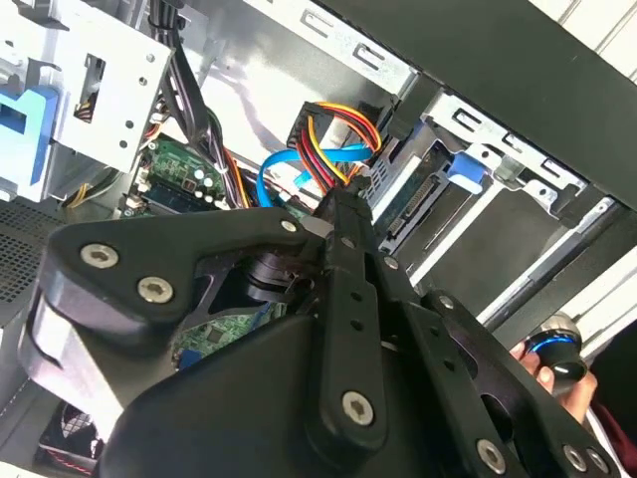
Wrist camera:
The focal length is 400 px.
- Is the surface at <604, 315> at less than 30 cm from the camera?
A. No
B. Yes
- A.
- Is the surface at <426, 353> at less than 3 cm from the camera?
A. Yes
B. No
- B.
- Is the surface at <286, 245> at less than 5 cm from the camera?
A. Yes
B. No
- B.
